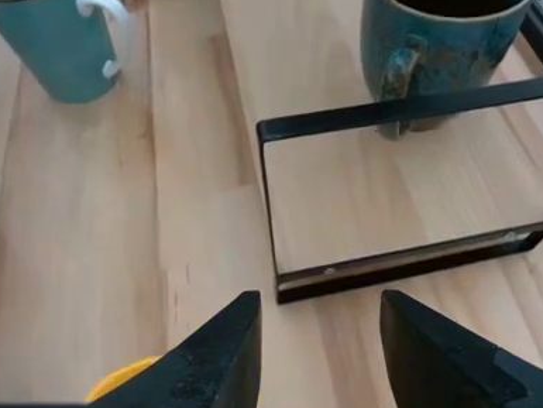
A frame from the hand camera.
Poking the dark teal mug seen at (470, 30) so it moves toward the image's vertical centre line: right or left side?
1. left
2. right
2
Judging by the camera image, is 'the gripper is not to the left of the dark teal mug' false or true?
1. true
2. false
2
